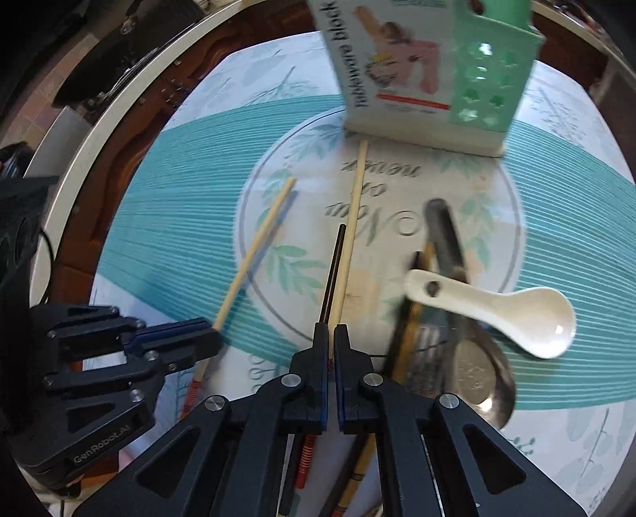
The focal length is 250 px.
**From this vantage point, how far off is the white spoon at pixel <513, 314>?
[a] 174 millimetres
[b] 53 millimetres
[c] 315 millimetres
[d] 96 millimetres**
[d] 96 millimetres

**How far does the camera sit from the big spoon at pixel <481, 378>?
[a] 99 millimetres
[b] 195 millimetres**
[a] 99 millimetres

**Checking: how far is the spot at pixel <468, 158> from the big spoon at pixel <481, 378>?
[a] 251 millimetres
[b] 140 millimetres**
[b] 140 millimetres

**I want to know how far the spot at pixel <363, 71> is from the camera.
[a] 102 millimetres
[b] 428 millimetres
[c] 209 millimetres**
[a] 102 millimetres

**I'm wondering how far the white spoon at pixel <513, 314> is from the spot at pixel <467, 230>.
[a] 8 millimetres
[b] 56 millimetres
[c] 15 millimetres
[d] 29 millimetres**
[b] 56 millimetres

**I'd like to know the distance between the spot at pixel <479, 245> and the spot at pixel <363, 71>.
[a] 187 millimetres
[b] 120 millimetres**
[b] 120 millimetres

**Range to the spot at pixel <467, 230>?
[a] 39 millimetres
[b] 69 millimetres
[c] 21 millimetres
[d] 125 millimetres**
[d] 125 millimetres

